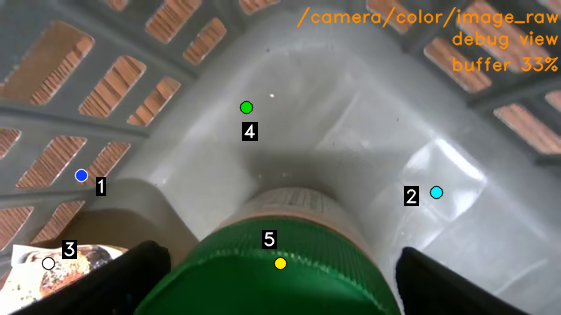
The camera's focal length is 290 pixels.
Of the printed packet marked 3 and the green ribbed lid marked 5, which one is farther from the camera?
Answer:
the printed packet
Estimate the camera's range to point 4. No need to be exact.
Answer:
141mm
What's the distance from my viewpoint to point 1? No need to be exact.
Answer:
130mm
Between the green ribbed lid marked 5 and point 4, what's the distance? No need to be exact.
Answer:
100mm
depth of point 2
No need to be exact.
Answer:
131mm
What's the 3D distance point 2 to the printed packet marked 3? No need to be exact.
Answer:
182mm
